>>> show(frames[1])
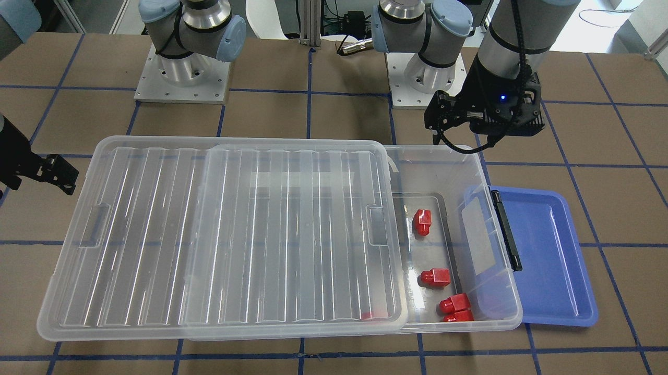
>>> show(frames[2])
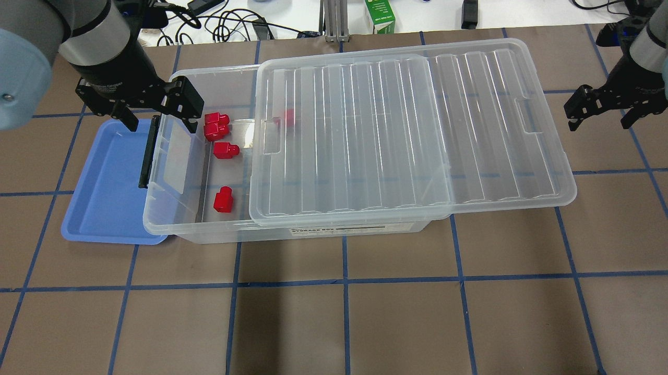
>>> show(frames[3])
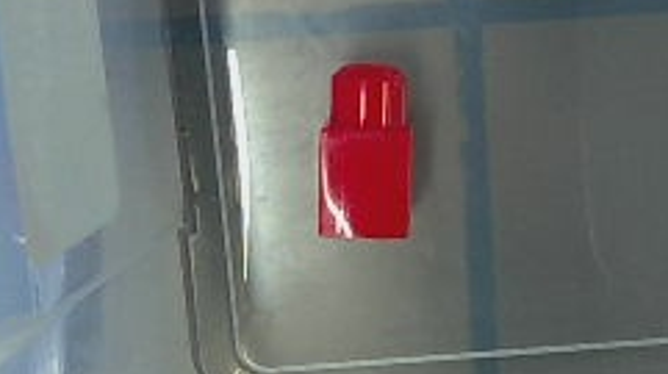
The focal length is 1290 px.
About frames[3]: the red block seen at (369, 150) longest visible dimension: 2.4 inches
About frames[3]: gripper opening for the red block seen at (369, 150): 1.3 inches
